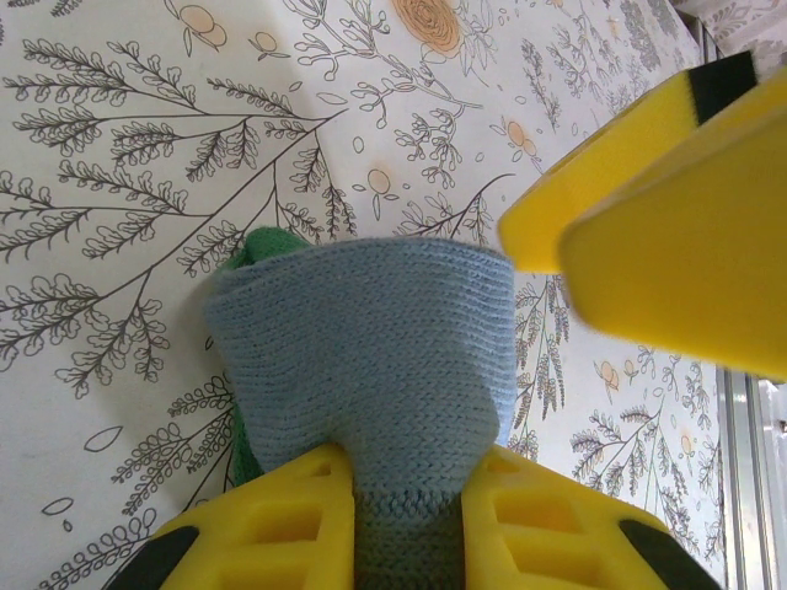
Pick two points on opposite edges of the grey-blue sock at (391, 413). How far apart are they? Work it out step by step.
Physical size ~ 5.2 cm
Edge pixels: (244, 416), (511, 412)
Size in pixels = sqrt((511 - 244)**2 + (416 - 412)**2) = 267 px
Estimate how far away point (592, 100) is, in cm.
28.5
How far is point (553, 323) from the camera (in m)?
0.20
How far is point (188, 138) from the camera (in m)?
0.12
